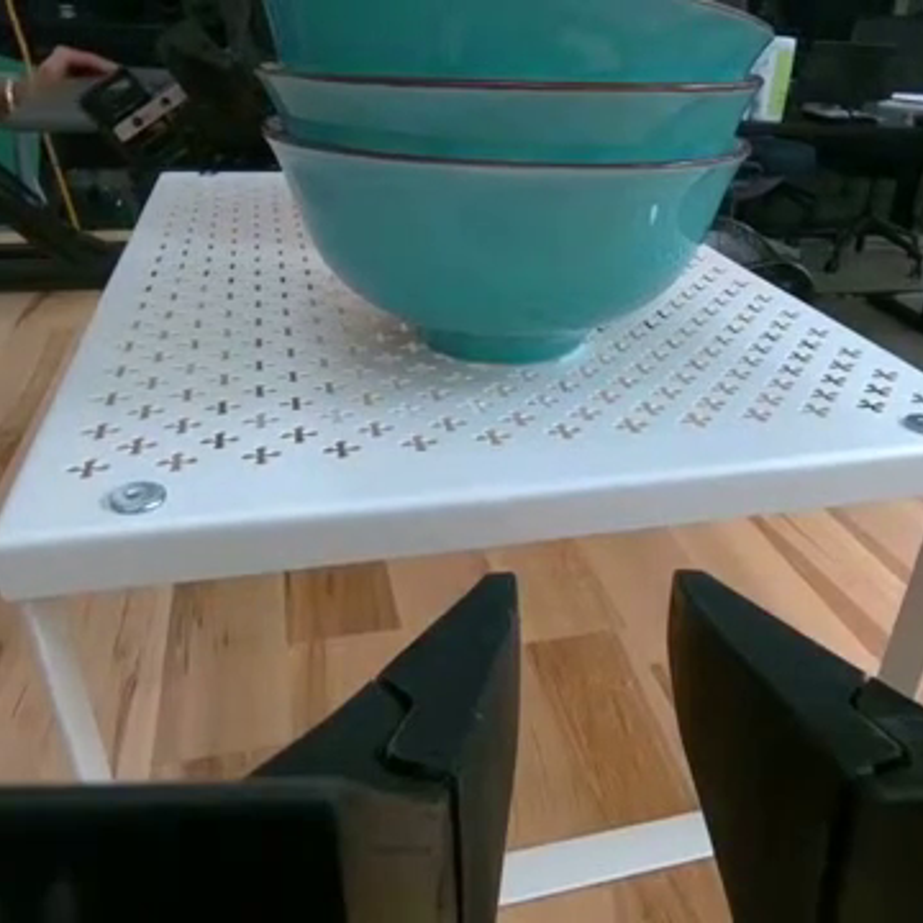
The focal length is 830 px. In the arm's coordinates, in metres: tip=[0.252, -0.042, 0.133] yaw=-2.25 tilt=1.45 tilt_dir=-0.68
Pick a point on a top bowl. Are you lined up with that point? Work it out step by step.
Top bowl: at (452, 39)
Going straight down, the gripper lands: below the image
Offset right in the image ≈ -0.027 m
Offset up in the image ≈ 0.084 m
Image right, in the arm's axes = (cos(yaw), sin(yaw)) = (cos(-2.25), sin(-2.25)) = (-0.628, -0.778)
Image up, in the arm's axes = (-sin(yaw), cos(yaw)) = (0.778, -0.628)
Move = offset right × image right + offset up × image up = -0.027 × (-0.628, -0.778) + 0.084 × (0.778, -0.628) = (0.082, -0.032) m
Goal = tip + move = (0.252, -0.042) + (0.082, -0.032) = (0.334, -0.074) m
Distance to move = √(0.082² + (-0.032)²) = 0.088 m
Lined up (within 0.02 m)? 0.088 ≥ 0.02, so no
